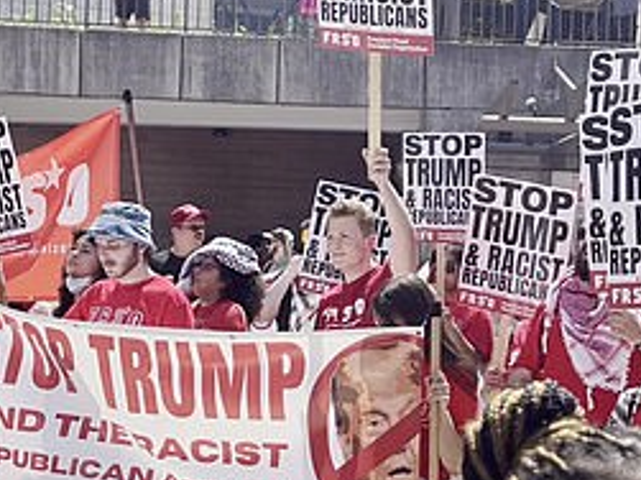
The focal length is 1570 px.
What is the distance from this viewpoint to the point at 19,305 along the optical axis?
1325cm

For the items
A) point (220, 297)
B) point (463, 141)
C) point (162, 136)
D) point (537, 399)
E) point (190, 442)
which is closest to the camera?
point (537, 399)

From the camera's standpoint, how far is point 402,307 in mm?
6072

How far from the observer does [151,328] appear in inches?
238

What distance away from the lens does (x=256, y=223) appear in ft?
73.1

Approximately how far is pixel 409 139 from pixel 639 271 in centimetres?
407

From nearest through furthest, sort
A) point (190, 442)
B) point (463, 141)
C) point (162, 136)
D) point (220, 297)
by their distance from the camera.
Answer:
point (190, 442) → point (220, 297) → point (463, 141) → point (162, 136)

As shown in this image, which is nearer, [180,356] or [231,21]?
[180,356]

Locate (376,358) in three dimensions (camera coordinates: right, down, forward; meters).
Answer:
(0.20, 0.42, 5.62)

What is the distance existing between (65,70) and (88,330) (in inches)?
495

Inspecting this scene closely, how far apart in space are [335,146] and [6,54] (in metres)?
5.49

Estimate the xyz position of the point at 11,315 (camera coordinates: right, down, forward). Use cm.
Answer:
(-121, 30, 623)

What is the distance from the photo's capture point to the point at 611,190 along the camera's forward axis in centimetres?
597

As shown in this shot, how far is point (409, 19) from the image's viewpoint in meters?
8.57

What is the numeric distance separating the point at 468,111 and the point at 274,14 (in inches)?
105

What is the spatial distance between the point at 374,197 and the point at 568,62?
760cm

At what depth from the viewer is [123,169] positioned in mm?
20786

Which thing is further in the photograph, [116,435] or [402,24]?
[402,24]

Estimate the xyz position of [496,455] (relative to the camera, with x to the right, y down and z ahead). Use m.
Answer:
(0.31, 0.38, 2.80)

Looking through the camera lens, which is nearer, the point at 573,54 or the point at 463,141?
the point at 463,141

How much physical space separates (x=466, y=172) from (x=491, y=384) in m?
2.39

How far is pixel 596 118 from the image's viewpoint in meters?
6.17

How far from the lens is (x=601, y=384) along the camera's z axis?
742 centimetres
